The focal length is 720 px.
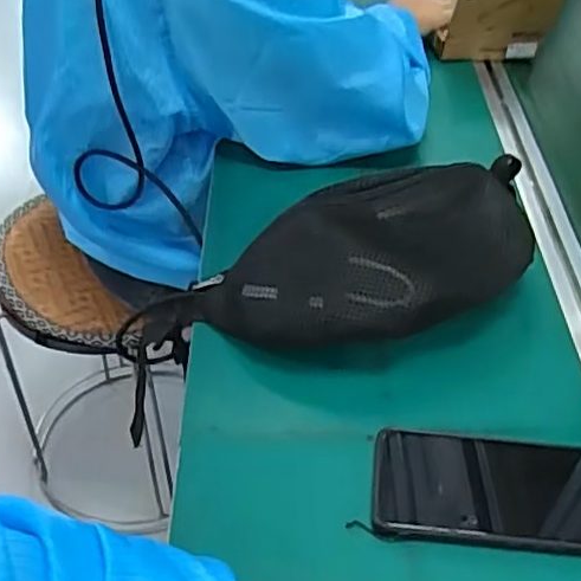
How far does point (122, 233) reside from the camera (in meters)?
0.78

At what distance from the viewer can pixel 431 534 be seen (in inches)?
16.72

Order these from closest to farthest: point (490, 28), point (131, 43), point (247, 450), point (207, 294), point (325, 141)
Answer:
point (247, 450)
point (207, 294)
point (131, 43)
point (325, 141)
point (490, 28)

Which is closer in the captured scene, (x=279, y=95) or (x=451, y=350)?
(x=451, y=350)

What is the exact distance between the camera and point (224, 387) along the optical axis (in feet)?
1.73

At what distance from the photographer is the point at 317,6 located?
2.007ft

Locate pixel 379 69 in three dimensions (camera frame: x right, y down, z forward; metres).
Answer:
(0.081, -0.196, 0.651)

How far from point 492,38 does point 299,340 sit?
59.1 cm

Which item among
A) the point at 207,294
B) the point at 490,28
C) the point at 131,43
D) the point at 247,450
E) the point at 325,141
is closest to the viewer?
the point at 247,450

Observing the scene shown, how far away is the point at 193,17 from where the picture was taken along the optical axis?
23.18 inches

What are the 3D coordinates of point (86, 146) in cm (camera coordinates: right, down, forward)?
(-18.4, -13.1, 69.5)

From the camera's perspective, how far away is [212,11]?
58.2 cm

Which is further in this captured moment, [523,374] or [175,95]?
[175,95]

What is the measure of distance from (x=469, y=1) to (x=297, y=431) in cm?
62.0

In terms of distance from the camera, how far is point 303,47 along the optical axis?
24.16 inches

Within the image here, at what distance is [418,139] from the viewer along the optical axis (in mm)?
709

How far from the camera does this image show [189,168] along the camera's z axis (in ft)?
2.37

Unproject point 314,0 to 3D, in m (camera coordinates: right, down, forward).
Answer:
(0.021, -0.237, 0.609)

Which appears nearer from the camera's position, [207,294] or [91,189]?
[207,294]

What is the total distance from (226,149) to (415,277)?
0.849ft

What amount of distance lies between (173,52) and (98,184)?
16.9 centimetres

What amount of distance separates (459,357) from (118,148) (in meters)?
0.36

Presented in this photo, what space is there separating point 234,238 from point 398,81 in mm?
241
